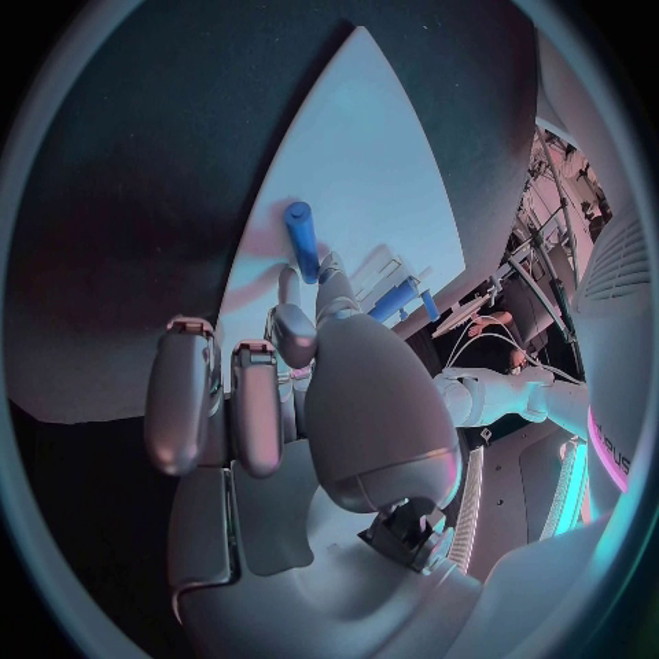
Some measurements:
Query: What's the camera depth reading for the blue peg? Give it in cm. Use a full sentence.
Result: The camera sees the blue peg at a depth of 10 centimeters.
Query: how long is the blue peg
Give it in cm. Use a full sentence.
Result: Physically, the blue peg is about 5 centimeters in length.
